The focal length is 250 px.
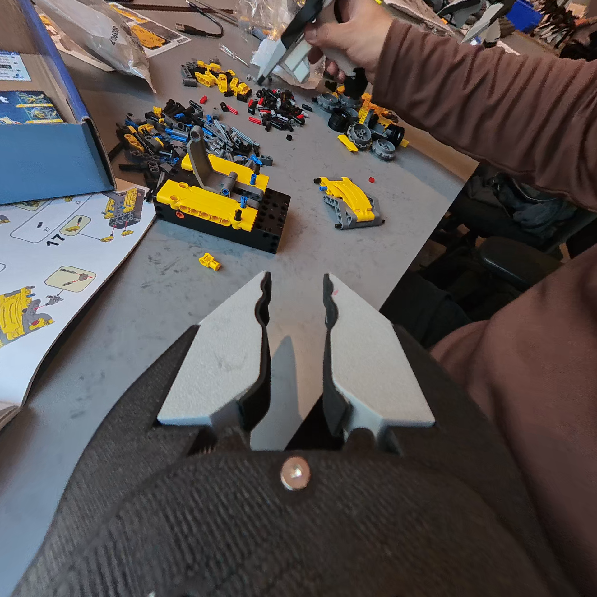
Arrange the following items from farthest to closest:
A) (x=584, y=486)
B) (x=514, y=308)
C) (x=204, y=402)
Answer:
(x=514, y=308), (x=584, y=486), (x=204, y=402)

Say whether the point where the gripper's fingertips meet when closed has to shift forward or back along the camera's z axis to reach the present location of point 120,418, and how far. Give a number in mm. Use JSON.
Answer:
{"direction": "back", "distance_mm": 89}

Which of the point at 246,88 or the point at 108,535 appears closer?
the point at 108,535

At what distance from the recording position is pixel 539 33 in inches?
78.35

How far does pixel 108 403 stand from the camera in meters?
0.143

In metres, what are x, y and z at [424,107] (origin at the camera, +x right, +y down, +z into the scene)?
(0.176, -0.267, 0.349)

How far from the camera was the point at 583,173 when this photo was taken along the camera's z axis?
320mm

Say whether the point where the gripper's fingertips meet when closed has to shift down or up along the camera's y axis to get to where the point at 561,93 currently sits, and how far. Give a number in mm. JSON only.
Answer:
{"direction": "up", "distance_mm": 227}

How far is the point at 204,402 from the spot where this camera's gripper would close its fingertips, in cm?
9.9

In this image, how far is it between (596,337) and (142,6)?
0.731 m

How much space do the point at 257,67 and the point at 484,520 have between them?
57.8 cm

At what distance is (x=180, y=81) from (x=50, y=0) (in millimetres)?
126

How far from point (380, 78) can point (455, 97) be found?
0.103 meters

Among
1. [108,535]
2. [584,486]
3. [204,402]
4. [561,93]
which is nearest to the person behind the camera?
[108,535]

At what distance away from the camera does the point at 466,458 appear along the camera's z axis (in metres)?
0.056

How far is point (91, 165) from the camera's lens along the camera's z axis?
0.188 metres

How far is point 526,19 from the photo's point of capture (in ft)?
5.982

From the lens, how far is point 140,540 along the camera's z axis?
0.136 ft

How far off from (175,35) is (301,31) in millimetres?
217

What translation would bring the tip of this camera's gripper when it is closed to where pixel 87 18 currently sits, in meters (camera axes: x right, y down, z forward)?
(-0.207, -0.260, 0.094)

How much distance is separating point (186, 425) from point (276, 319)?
0.138 m

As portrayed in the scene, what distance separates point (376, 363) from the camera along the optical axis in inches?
3.07

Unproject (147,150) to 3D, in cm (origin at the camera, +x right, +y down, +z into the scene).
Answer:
(-14.7, -14.4, 24.4)

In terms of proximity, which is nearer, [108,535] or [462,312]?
[108,535]

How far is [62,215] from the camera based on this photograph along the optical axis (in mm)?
190

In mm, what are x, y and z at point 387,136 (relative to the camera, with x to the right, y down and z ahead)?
(138, -250, 388)

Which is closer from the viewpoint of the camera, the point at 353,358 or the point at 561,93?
the point at 353,358
